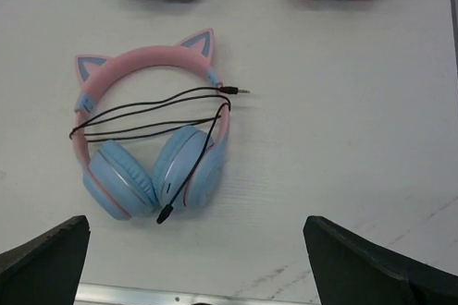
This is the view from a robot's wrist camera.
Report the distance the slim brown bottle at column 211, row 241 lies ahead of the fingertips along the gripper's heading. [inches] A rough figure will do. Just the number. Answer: not found
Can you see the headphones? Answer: yes
